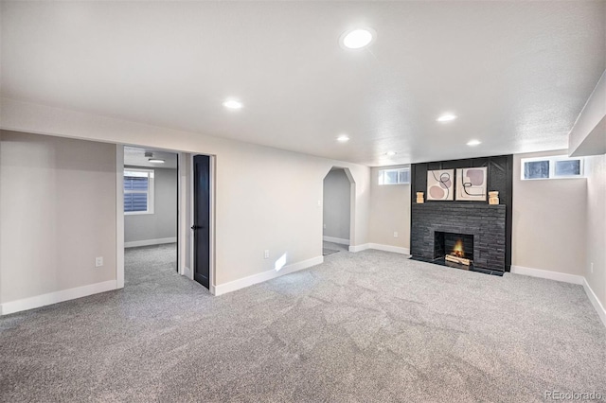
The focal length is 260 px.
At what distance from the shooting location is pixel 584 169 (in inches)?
162

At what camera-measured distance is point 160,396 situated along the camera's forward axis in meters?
1.80

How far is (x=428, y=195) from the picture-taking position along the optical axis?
599 cm

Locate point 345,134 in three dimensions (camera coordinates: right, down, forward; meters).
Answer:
(0.56, -0.89, 3.41)

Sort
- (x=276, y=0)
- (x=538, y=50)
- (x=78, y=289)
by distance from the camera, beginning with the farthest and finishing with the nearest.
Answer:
1. (x=78, y=289)
2. (x=538, y=50)
3. (x=276, y=0)

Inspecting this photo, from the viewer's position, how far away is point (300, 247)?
501 centimetres

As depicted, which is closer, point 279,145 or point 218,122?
point 218,122

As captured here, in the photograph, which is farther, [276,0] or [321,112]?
[321,112]

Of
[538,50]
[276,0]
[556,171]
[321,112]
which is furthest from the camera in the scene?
[556,171]

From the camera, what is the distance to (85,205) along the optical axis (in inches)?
140

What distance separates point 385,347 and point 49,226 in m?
4.24

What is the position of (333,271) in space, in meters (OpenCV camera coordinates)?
(0.57, 1.32, 4.80)

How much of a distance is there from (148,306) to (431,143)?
4.52 m

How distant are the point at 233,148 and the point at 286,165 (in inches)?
43.6

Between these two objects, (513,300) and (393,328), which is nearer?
(393,328)

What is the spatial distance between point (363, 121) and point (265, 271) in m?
2.87

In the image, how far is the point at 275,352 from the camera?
91.0 inches

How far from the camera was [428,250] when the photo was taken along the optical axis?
5.94 m

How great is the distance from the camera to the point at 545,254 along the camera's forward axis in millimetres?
4516

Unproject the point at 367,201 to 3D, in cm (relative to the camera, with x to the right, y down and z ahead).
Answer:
(177, -1, 700)

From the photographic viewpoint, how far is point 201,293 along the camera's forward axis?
3.70 metres

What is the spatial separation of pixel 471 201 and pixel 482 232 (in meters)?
0.65

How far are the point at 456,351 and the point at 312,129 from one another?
2.73 metres
